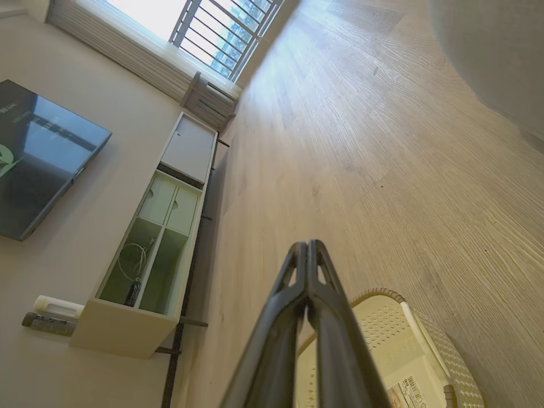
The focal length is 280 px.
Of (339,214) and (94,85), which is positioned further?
(94,85)

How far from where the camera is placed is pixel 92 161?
87.69 inches

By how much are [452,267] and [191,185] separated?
5.873 feet

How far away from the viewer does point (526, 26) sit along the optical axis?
19.5 centimetres

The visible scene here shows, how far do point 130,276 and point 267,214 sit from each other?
0.814 metres

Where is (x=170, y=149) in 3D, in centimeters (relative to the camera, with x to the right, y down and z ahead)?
(-74.5, -40.5, 219.4)

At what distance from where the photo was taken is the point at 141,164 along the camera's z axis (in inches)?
97.91

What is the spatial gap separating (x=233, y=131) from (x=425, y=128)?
2.500 meters

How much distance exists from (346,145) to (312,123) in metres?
0.398

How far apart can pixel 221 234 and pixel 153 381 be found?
2.770ft

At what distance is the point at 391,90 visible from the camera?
0.895 m

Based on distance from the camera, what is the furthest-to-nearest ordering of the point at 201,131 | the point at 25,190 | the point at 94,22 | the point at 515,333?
the point at 94,22 > the point at 201,131 > the point at 25,190 > the point at 515,333

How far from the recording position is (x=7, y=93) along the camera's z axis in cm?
212.0

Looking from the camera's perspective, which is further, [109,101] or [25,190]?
[109,101]

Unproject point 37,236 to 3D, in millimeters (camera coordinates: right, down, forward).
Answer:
(-1287, 180, 1675)

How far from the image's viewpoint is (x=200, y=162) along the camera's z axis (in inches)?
90.43

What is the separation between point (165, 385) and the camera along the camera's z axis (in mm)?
1509

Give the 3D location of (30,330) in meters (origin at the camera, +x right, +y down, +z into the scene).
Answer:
(-1.111, 0.586, 1.391)

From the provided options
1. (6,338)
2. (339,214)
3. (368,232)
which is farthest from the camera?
(6,338)

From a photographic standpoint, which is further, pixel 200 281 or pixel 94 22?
pixel 94 22

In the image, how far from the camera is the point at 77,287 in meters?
1.611

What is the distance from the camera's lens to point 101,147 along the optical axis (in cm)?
225.5

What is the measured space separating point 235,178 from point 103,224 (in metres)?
0.896
